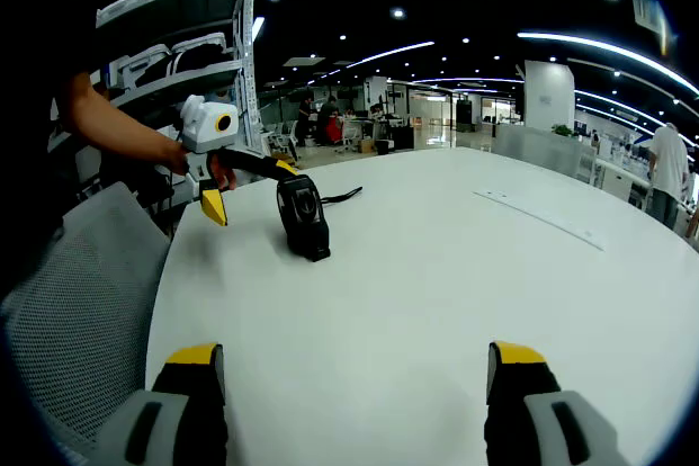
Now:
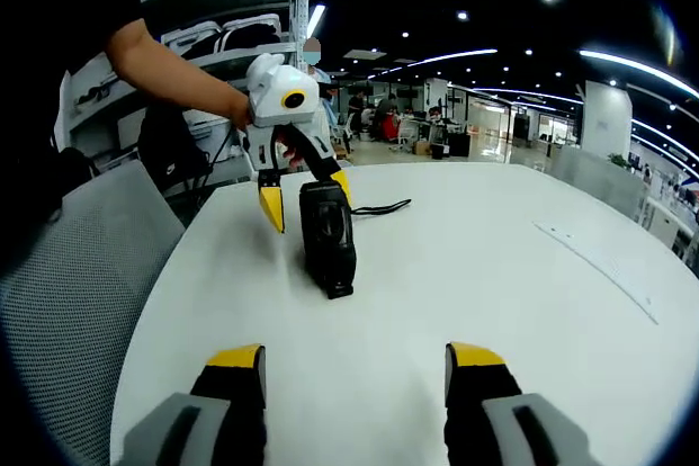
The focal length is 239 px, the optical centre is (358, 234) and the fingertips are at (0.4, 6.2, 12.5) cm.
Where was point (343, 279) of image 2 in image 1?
[321, 245]
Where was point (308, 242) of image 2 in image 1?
[287, 224]
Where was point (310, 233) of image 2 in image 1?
[288, 216]
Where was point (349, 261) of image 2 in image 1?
[323, 232]
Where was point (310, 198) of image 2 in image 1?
[288, 188]
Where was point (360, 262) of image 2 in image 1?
[331, 235]
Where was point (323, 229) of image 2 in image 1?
[302, 208]
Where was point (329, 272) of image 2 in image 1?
[308, 244]
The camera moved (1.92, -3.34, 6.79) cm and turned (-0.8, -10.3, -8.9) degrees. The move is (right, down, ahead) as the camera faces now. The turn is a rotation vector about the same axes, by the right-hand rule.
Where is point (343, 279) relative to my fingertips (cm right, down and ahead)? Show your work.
Same point in image 1: (321, 245)
Lens distortion: small
Without the rotation = (321, 245) rotated by (0.8, 10.3, 8.9) degrees = (363, 239)
Disparity in y = 239 − 279 = -40 px
Pixels from centre = 239 − 234 = 5 px
Depth = (focal length × move down − pixels from centre × move ahead) / disparity = (239 × (-3.34) − 5 × 6.79) / (-40) = (-798.26 − 33.95) / (-40) = -832.21 / (-40) = 20.8 cm
Right of the camera = (x − centre x) × depth / focal length = (343 − 358) × 20.8 / 239 = -1.3 cm
Down from the camera = (y − centre y) × depth / focal length = (279 − 234) × 20.8 / 239 = 3.9 cm
From the fingertips = (right, down, depth) − fingertips = (-1.3, 3.9, 20.8) − (0.4, 6.2, 12.5) = (-1.7, -2.3, 8.3) cm
Is that point where the fingertips would close? no
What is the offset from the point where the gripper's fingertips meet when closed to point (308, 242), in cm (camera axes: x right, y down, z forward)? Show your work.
Same point in image 1: (287, 224)
Lens distortion: too large to triangulate
Depth ≈ 22.8 cm
Right of the camera = (x − centre x) × depth / focal length = (308 − 358) × 22.8 / 239 = -4.8 cm
Down from the camera = (y − centre y) × depth / focal length = (242 − 234) × 22.8 / 239 = 0.8 cm
From the fingertips = (right, down, depth) − fingertips = (-4.8, 0.8, 22.8) − (0.4, 6.2, 12.5) = (-5.2, -5.4, 10.3) cm
Is that point where the fingertips would close? no
